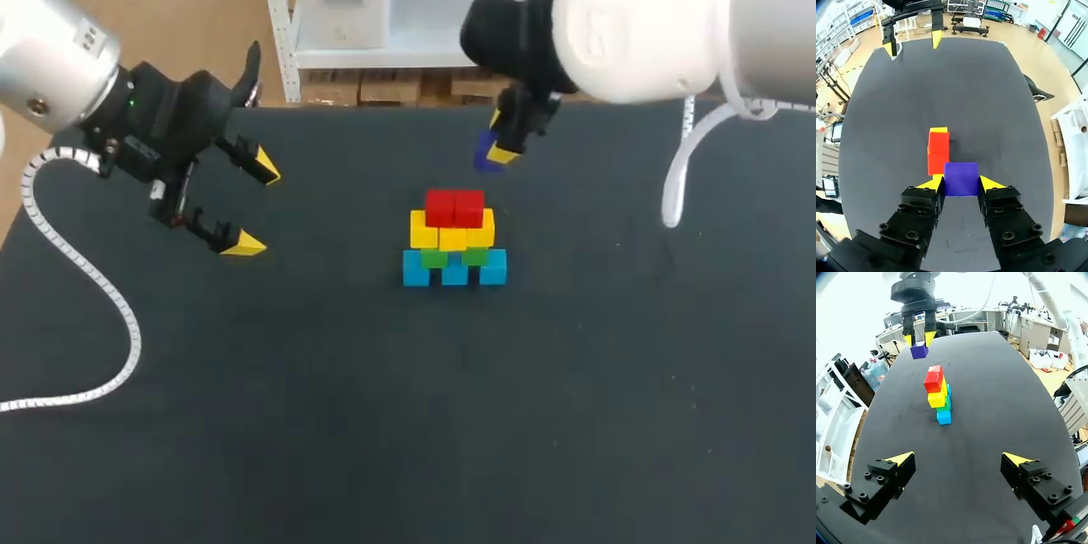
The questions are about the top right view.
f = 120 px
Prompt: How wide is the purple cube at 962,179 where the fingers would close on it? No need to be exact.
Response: 4 centimeters

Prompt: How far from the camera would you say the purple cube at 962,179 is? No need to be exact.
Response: 12 centimeters

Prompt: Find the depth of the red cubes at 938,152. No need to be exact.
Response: 16 centimeters

